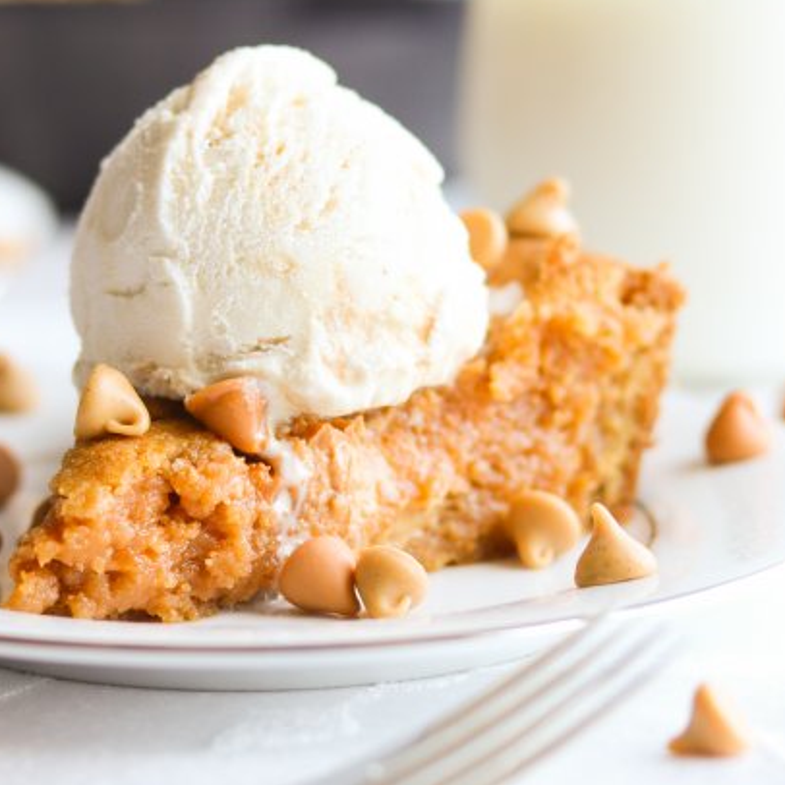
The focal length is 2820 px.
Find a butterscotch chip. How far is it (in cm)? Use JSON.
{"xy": [232, 412], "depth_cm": 38.7}
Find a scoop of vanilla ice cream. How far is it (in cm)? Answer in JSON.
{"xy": [273, 244], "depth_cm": 39.7}
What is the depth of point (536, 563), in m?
0.397
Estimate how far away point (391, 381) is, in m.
0.404
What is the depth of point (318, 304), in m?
0.398
